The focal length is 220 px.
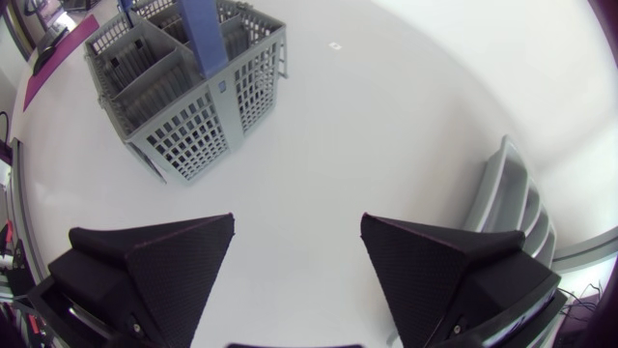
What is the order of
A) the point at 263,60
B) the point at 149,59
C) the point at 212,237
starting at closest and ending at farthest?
1. the point at 212,237
2. the point at 263,60
3. the point at 149,59

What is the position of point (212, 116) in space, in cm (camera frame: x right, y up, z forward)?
(-6.7, 3.6, 15.8)

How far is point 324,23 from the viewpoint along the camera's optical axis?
0.352 metres

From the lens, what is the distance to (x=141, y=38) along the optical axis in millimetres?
169

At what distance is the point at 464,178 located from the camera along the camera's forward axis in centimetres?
26.1

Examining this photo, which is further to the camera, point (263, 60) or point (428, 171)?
point (428, 171)

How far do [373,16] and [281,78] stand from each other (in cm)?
31.0

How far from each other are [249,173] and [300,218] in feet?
0.232

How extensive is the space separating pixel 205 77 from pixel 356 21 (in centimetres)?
38.6

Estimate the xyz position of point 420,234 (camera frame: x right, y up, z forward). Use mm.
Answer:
(43, -25, 67)

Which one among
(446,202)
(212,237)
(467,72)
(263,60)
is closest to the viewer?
(212,237)

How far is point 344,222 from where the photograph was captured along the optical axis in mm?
218

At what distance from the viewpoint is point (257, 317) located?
0.171 metres

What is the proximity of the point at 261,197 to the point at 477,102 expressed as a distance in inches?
18.22

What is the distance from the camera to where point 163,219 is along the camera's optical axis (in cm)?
19.4

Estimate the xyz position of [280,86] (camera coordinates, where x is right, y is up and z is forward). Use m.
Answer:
(-0.026, 0.100, 0.275)

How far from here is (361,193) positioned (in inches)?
9.14

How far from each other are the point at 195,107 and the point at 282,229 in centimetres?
13.7

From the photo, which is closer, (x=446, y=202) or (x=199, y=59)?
(x=199, y=59)

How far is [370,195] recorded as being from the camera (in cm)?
23.3

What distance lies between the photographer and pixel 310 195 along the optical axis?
0.225 metres

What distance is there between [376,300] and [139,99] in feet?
0.973

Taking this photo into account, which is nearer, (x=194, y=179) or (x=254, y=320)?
(x=254, y=320)
